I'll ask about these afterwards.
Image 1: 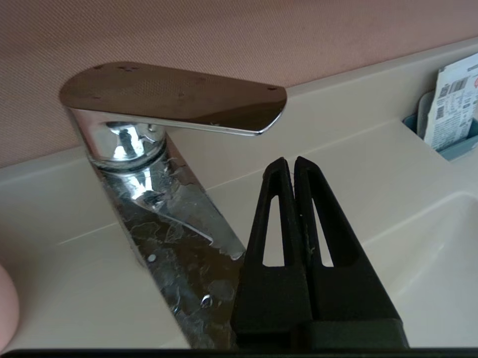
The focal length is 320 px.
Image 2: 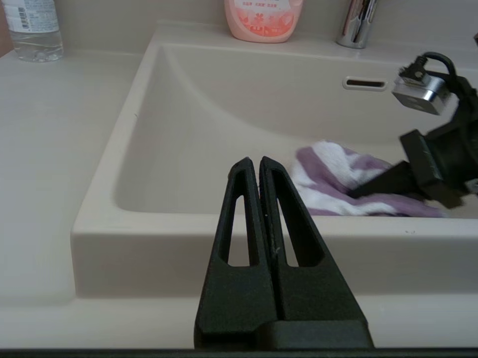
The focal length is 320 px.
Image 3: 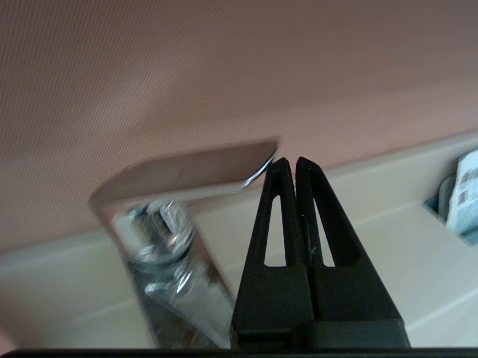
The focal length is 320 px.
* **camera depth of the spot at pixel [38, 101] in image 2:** 37.8 cm
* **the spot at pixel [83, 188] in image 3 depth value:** 24.3 cm
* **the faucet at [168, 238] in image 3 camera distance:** 18.8 cm
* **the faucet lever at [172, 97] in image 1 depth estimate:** 15.0 cm
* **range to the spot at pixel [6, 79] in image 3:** 19.0 cm
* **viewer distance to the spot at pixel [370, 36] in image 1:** 29.6 cm
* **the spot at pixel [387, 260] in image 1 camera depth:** 32.6 cm
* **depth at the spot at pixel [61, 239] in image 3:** 25.8 cm
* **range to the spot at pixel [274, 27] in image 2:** 47.2 cm
